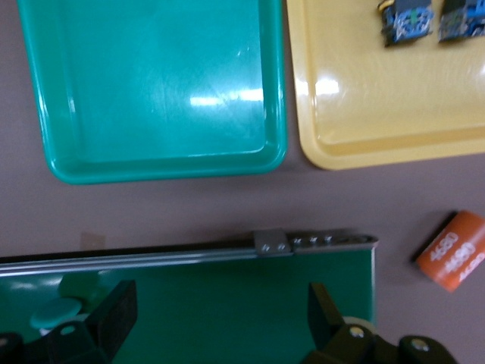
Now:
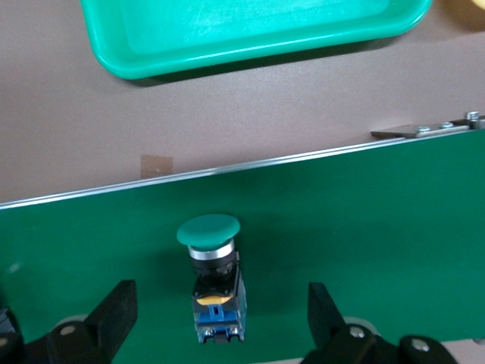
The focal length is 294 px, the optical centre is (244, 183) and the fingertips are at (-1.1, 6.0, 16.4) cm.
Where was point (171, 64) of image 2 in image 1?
[105, 178]
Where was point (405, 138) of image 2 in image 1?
[254, 251]
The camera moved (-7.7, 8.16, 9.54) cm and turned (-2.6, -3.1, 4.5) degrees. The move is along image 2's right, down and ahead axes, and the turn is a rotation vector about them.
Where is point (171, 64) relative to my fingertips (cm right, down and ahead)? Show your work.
Same point in image 1: (105, 178)
Lens distortion: small
Without the rotation = (105, 178) rotated by (2.6, 3.1, -4.5) degrees = (123, 175)
Shift in y = 175 - 64 = 111 px
Pixels from centre = 175 - 183 = -8 px
Depth = (focal length * move down - pixels from centre * move ahead) / shift = (294 * 8.16 - (-8) * 9.54) / 111 = (2399.04 - (-76.32)) / 111 = 2475.36 / 111 = 22.3 cm
Right of the camera = (x - centre x) * depth / focal length = (171 - 244) * 22.3 / 294 = -5.5 cm
Down from the camera = (y - centre y) * depth / focal length = (64 - 183) * 22.3 / 294 = -9.0 cm
Offset = (right, down, depth) - fingertips = (-5.5, -9.0, 22.3) - (-1.1, 6.0, 16.4) = (-4.4, -15.0, 5.9) cm
If I closed now, would that point be between the fingertips? no
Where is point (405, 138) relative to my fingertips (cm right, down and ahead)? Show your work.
Same point in image 1: (254, 251)
Lens distortion: small
Without the rotation = (254, 251) rotated by (2.6, 3.1, -4.5) degrees = (275, 236)
Shift in x = 275 - 405 = -130 px
Pixels from centre = 275 - 244 = 31 px
Depth = (focal length * move right - pixels from centre * move ahead) / shift = (294 * (-7.7) - 31 * 9.54) / (-130) = (-2263.8 - 295.74) / (-130) = -2559.54 / (-130) = 19.7 cm
Right of the camera = (x - centre x) * depth / focal length = (405 - 244) * 19.7 / 294 = 10.8 cm
Down from the camera = (y - centre y) * depth / focal length = (138 - 183) * 19.7 / 294 = -3.0 cm
Offset = (right, down, depth) - fingertips = (10.8, -3.0, 19.7) - (-1.1, 6.0, 16.4) = (11.9, -9.0, 3.3) cm
If I closed now, would that point be between the fingertips? no
